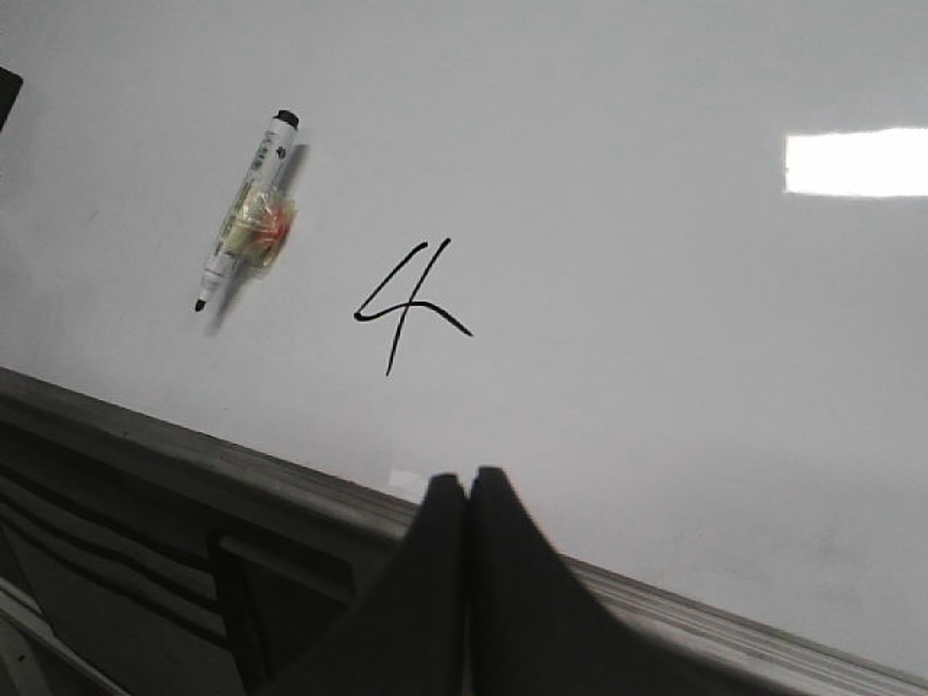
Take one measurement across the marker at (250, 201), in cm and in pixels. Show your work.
True span ≈ 13.3 cm
Edges: (202, 307), (291, 113)
Span in pixels = √((291 − 202)² + (307 − 113)²) = 213 px
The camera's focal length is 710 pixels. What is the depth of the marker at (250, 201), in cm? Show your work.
Distance = focal length × true span ÷ span in pixels = 710 × 13.3 ÷ 213 = 44.3 cm
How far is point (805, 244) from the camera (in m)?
0.281
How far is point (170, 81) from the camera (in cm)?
54.6
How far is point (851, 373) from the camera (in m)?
0.260
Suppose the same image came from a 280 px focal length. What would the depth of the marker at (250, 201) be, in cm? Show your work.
Distance = focal length × true span ÷ span in pixels = 280 × 13.3 ÷ 213 = 17.5 cm
